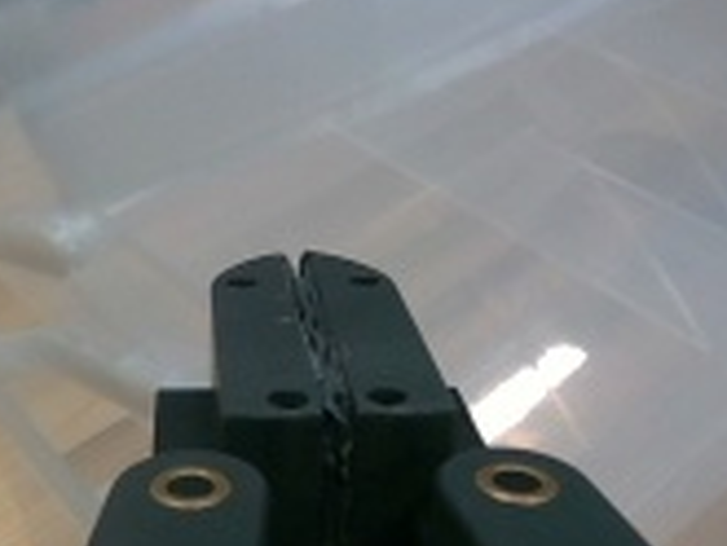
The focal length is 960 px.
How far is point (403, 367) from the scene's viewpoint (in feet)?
0.311

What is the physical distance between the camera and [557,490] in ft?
0.266

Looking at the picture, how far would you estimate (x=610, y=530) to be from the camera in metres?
0.076

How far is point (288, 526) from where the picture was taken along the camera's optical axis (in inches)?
3.41

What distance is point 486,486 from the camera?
0.081 metres

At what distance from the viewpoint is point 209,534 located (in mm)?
70

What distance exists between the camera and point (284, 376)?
92mm

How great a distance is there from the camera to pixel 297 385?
0.091 metres

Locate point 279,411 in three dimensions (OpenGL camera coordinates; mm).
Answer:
(-8, -13, -86)

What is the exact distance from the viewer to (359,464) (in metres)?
0.086
